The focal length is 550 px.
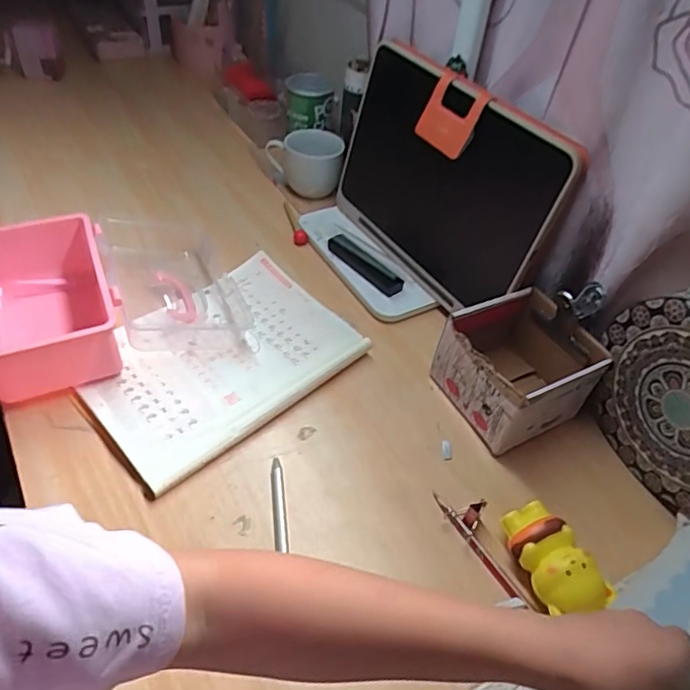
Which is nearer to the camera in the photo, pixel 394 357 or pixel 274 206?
pixel 394 357

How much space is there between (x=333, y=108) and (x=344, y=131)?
0.087m

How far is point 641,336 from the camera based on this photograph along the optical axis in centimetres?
46.2

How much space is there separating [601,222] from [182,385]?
0.414 meters

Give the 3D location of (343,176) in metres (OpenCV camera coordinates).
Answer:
(-0.002, -0.234, 0.766)

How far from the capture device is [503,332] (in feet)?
1.831

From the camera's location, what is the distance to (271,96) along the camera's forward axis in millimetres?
1007

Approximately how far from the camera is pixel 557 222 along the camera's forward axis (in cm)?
52.3

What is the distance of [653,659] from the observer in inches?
10.62

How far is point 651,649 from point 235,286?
1.539 feet

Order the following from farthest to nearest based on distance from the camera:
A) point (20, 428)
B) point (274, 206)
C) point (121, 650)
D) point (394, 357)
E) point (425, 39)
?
point (274, 206), point (425, 39), point (394, 357), point (20, 428), point (121, 650)

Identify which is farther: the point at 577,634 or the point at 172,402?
the point at 172,402

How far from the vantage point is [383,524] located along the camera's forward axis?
0.450m

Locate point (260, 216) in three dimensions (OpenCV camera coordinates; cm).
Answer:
(-11.9, -18.1, 77.6)

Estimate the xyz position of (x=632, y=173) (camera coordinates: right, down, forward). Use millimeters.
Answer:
(240, -142, 459)

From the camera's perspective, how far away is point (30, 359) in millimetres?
450

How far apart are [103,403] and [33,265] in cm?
23.7

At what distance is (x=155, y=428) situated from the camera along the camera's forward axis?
47.5 cm

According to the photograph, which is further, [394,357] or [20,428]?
[394,357]

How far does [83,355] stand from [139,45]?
1.004 m

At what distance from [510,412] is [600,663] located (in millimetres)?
221

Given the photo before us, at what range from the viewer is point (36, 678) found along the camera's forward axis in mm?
206

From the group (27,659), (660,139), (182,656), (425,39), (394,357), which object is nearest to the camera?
(27,659)
